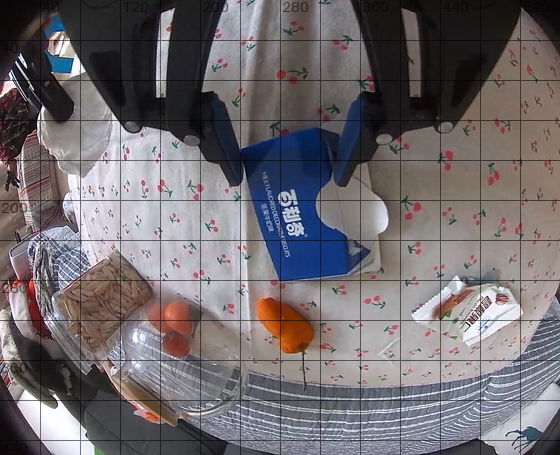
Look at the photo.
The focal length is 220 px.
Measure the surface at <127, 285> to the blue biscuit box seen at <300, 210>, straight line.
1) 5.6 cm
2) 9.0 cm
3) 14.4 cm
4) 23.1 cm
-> 4
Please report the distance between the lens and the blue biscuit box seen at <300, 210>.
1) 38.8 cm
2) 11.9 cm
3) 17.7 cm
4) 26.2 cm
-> 2
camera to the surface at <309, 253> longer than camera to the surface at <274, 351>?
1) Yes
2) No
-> 2
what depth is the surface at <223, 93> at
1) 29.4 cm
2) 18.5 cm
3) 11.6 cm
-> 3
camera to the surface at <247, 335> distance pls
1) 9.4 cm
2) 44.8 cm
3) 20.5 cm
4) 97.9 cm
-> 3
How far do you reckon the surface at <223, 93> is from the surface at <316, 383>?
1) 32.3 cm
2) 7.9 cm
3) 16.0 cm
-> 1
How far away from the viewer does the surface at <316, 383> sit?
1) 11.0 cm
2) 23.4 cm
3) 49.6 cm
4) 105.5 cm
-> 2
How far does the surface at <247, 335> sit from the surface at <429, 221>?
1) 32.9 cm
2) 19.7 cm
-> 2
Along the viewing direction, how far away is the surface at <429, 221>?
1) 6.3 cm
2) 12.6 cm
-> 2
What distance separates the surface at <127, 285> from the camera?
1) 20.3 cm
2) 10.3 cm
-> 1
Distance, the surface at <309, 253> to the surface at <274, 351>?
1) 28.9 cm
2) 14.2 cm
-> 2
